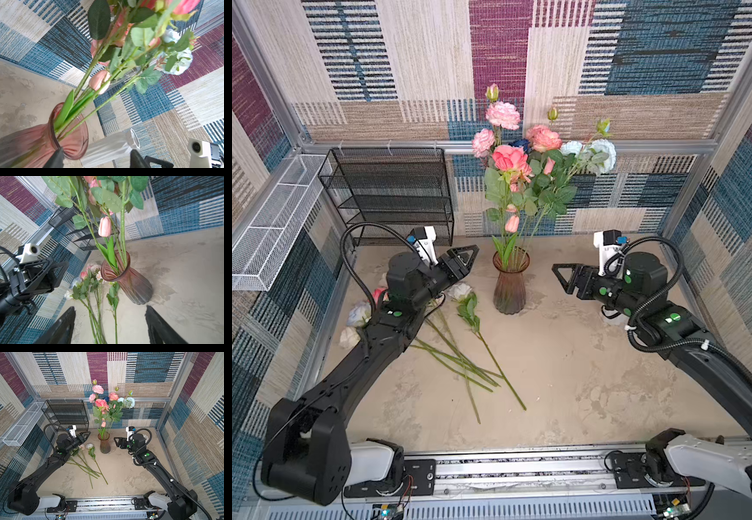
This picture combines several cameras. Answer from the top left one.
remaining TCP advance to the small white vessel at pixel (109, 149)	0.253 metres
